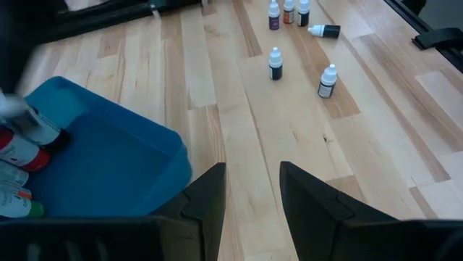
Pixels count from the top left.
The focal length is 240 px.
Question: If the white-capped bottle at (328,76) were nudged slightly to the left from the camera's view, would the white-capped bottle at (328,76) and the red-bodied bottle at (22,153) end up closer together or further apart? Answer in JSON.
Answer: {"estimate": "closer together"}

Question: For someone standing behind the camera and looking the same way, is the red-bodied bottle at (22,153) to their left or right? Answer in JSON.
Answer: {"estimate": "left"}

